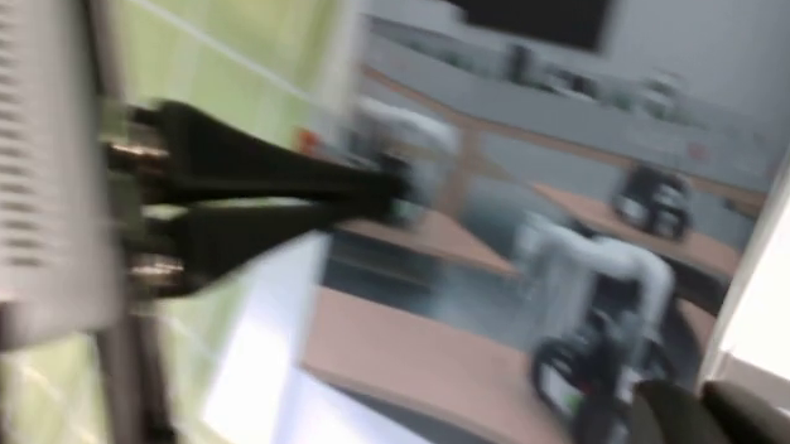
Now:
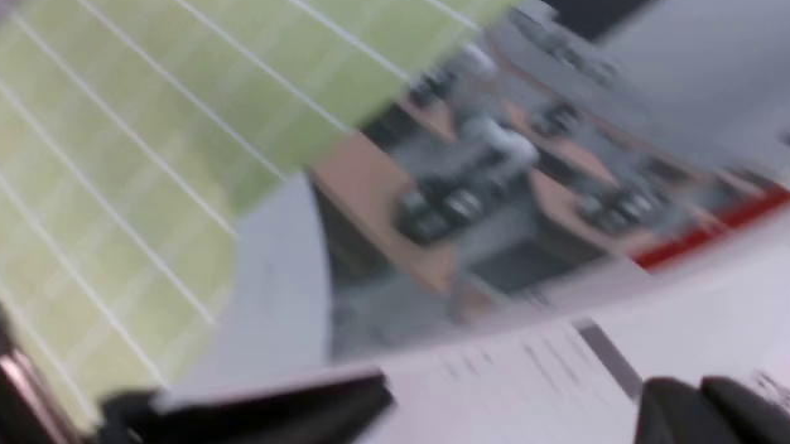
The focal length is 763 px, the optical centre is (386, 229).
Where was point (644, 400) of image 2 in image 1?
on the gripper
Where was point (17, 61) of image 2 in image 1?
out of view
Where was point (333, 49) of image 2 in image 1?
out of view
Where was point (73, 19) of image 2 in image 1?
out of view
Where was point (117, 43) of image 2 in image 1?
out of view
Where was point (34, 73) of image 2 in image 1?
out of view
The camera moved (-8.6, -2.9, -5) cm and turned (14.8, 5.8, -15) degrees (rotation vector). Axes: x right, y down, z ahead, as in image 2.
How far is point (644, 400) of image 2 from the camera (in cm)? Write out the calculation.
Same point in image 1: it moves with the camera, so can't triangulate
Depth by eye ≈ 11.4 cm
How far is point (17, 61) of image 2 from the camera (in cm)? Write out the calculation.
Same point in image 1: out of view, so can't triangulate
Depth by eye ≈ 52.4 cm
